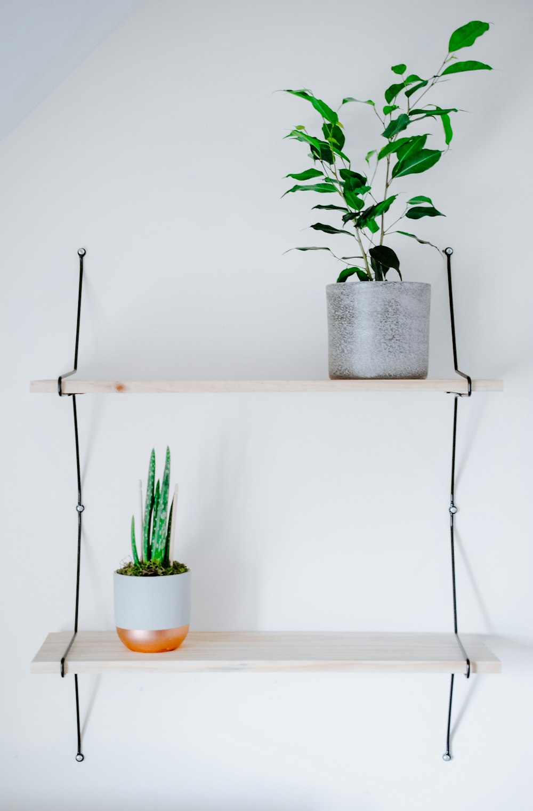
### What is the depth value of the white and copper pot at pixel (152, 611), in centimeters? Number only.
135.2

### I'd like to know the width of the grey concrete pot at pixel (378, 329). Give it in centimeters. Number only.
12.5

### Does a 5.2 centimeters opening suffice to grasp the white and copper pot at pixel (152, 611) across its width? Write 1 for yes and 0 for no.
0

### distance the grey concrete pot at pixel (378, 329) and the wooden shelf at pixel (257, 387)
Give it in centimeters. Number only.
16.5

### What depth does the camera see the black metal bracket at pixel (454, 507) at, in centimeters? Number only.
147.2

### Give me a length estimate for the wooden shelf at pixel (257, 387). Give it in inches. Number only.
22.8

